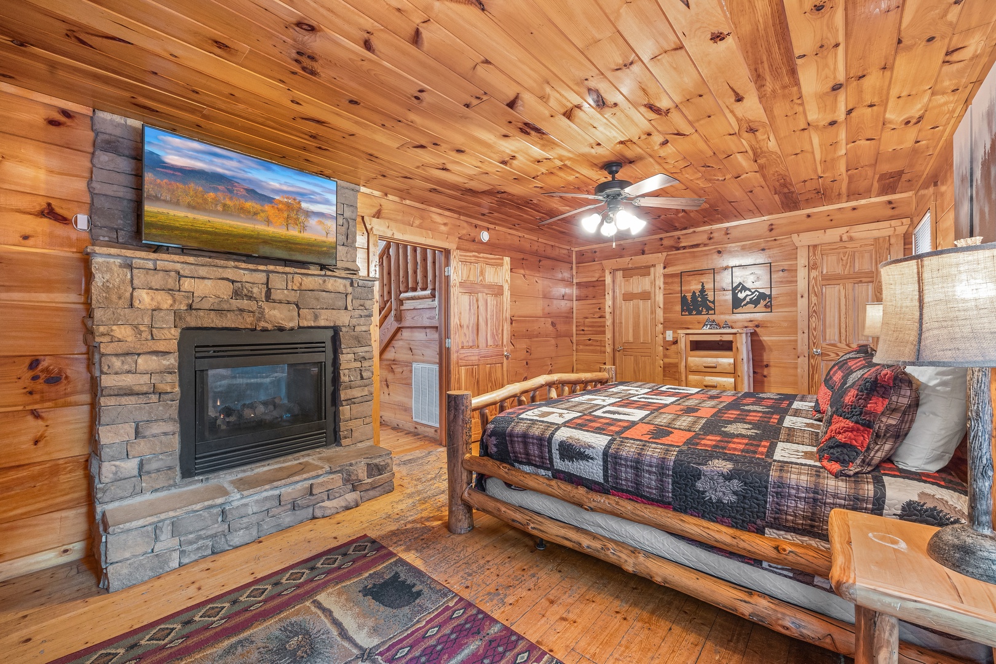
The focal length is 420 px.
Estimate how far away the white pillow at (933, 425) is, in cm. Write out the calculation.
Opposite edges: (940, 366), (924, 471)
Real size ≈ 36.8 cm
Apparent size = √((940 - 924)² + (471 - 366)²) = 106 px
Depth = focal length · real size / apparent size = 420 · 36.8 / 106 = 145.8 cm
